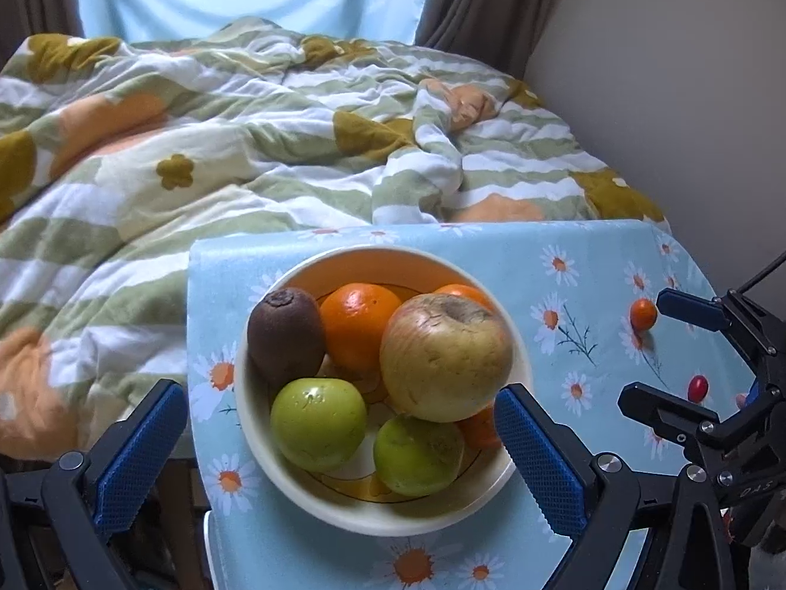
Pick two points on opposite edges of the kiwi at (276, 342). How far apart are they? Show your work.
Real size ≈ 5.0 cm
Edges: (248, 358), (320, 319)
Size in pixels = √((320 − 248)² + (358 − 319)²) = 82 px
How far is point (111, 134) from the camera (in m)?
0.560
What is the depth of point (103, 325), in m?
0.394
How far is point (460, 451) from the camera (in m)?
0.185
